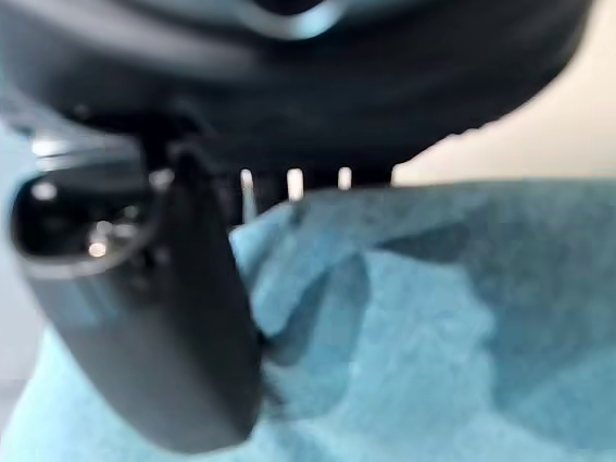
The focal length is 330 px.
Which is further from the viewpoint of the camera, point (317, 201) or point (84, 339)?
point (317, 201)

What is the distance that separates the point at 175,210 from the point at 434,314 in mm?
82

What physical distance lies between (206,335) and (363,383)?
5.6 centimetres

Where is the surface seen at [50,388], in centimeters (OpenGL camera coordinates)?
(-8.4, -5.1, -10.7)

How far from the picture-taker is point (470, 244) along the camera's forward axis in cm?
10.3

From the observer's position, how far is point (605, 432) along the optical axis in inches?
3.43

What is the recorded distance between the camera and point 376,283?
0.344 ft

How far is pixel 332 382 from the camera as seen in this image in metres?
0.103

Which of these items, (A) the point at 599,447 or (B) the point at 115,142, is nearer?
(B) the point at 115,142

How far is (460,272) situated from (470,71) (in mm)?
69

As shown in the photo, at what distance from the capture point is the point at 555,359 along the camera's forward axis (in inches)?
3.74

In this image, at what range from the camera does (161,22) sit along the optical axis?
0.144ft

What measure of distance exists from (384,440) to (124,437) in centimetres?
7.8

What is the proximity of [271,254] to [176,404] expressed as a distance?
0.158 feet

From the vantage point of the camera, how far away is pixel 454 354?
9.9 centimetres

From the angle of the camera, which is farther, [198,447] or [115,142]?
[198,447]

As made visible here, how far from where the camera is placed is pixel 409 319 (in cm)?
10.3

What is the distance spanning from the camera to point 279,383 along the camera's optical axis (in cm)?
10.2

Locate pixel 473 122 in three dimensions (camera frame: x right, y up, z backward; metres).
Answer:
(0.030, 0.020, -0.060)

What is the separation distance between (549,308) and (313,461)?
86 mm

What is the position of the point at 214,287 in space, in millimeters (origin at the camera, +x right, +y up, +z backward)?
(-20, -12, -71)
